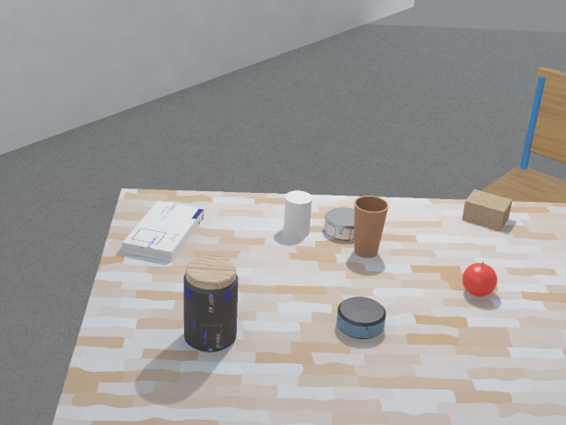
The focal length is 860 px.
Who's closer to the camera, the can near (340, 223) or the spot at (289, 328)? The spot at (289, 328)
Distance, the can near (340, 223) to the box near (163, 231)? 0.4m
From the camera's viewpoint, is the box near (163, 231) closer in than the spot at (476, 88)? Yep
